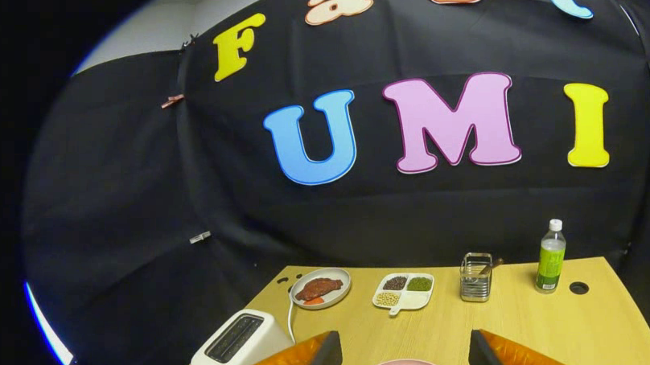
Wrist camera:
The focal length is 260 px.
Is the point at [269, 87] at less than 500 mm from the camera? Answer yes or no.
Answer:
No
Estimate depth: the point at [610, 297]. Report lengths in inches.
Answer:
10.6
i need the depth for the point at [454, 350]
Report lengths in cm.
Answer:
36.7
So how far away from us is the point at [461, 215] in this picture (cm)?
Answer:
68.3
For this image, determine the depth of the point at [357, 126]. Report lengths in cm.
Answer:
75.8
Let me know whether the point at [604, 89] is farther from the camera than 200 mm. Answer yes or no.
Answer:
Yes
